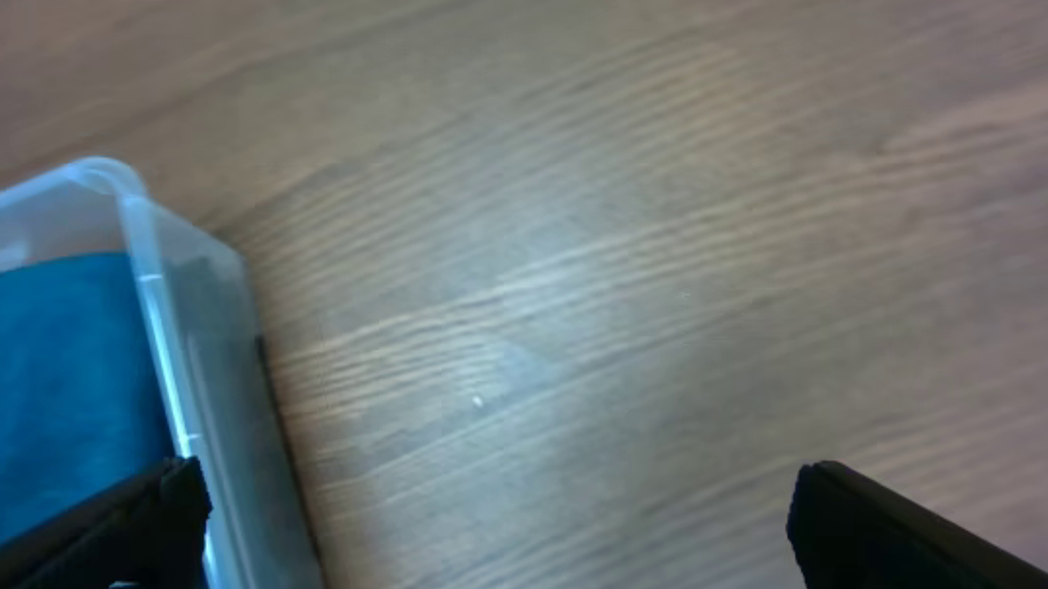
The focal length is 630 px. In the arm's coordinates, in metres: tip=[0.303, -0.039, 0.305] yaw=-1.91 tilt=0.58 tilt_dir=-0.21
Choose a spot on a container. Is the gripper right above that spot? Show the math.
Container: pixel (78, 212)
Spot straight below the gripper: (544, 388)
Error right in the picture ≈ -0.258 m
Error up in the picture ≈ 0.100 m
Picture right, in the arm's axes = (cos(yaw), sin(yaw)) = (cos(-1.91), sin(-1.91)) = (-0.333, -0.943)
Picture up, in the arm's axes = (-sin(yaw), cos(yaw)) = (0.943, -0.333)
Move = error right × picture right + error up × picture up = -0.258 × (-0.333, -0.943) + 0.100 × (0.943, -0.333) = (0.180, 0.210) m
Target = tip + move = (0.303, -0.039) + (0.180, 0.210) = (0.483, 0.171) m
Distance to move = √(0.180² + 0.210²) = 0.277 m
Lined up (within 0.02 m)? 0.277 ≥ 0.02, so no
